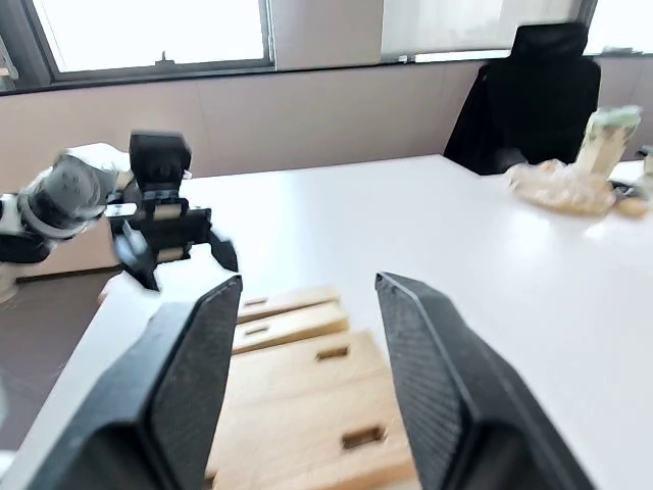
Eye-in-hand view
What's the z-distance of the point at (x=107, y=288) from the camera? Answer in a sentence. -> The distance between the lens and the point at (x=107, y=288) is 46.4 centimeters.
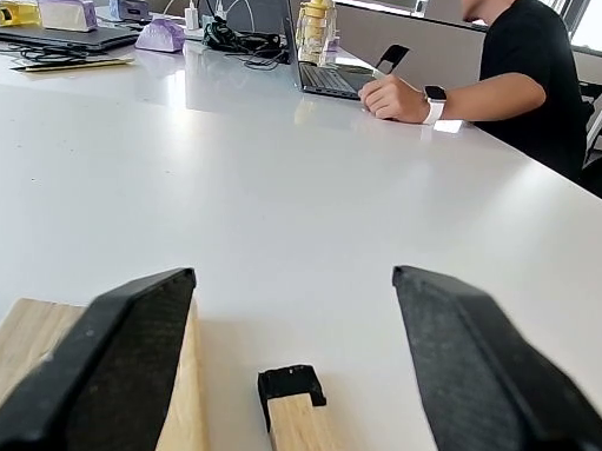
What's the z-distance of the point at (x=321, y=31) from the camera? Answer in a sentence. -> The distance between the lens and the point at (x=321, y=31) is 100.3 centimeters.
